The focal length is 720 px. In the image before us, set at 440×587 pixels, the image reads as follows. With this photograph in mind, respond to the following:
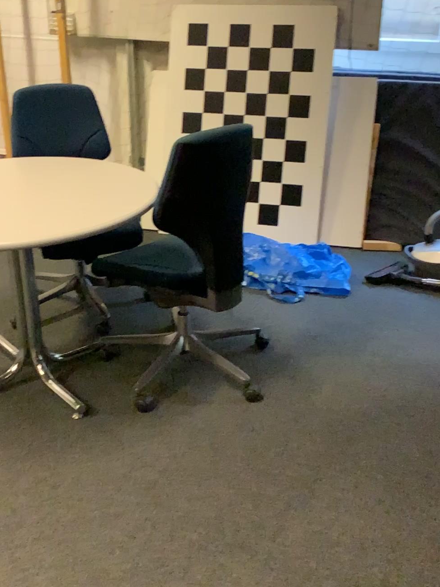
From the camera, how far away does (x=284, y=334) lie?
10.1ft

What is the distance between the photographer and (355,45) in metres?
3.76

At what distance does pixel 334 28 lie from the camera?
12.1 feet

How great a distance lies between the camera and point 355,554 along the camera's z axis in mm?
1962

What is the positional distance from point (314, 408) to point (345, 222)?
1654mm

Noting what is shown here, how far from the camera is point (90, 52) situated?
4337 millimetres

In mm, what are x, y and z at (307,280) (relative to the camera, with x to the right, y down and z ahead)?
(419, -65, 3443)

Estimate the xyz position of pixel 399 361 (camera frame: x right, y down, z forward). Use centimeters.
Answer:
(71, 27, 288)

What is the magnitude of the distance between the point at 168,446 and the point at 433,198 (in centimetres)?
226

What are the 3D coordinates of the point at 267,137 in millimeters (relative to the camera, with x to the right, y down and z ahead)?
(258, -852, 3902)

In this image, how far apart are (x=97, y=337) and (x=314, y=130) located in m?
1.75

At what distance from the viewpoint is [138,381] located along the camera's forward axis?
270 cm

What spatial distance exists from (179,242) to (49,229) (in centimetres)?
67

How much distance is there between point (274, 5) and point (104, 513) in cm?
284

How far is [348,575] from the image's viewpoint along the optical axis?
1899 mm

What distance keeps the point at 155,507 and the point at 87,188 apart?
1.09 metres

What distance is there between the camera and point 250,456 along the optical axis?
91.9 inches

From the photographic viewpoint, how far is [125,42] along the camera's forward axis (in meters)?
4.23
